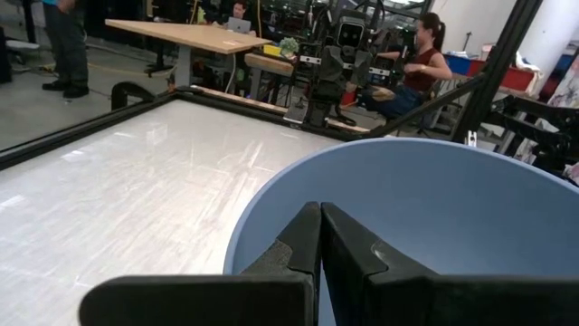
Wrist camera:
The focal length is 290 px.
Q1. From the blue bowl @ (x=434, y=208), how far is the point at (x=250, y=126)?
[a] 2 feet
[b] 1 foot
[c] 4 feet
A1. a

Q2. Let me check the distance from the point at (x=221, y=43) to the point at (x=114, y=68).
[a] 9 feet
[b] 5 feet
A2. a

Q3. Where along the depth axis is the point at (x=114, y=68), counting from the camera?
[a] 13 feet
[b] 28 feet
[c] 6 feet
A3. a

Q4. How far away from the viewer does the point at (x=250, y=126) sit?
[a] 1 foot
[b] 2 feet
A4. b

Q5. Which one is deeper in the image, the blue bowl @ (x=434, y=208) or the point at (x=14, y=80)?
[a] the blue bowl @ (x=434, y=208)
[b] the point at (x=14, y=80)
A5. b

